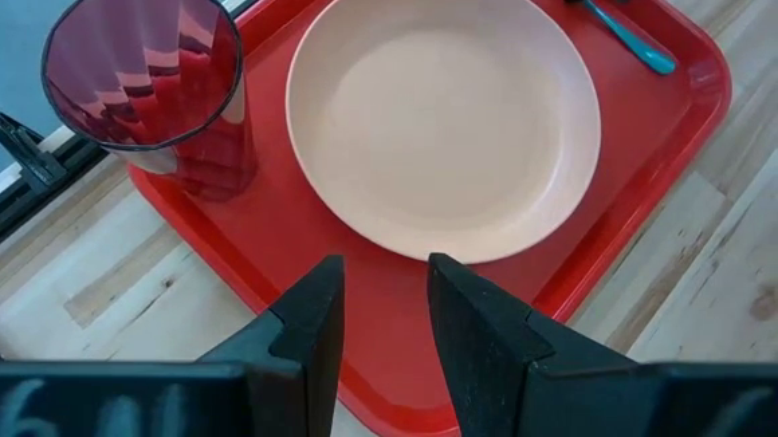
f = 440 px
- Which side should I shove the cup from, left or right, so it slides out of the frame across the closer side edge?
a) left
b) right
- b
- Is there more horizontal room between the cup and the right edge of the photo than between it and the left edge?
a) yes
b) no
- a
